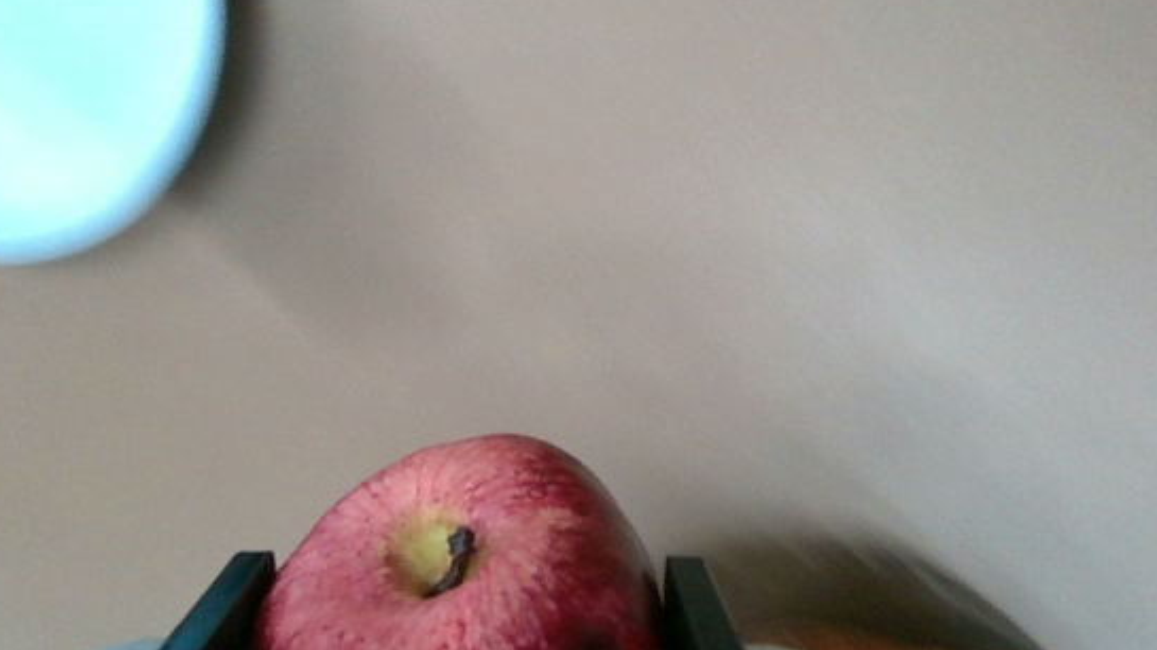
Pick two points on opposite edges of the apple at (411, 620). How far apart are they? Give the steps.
Actual size ≈ 6.6 cm
Endpoints: (257, 620), (661, 620)
Apparent size = 661 − 257 = 404 px
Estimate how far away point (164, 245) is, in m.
0.327
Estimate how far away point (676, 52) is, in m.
0.293
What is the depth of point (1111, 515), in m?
0.332
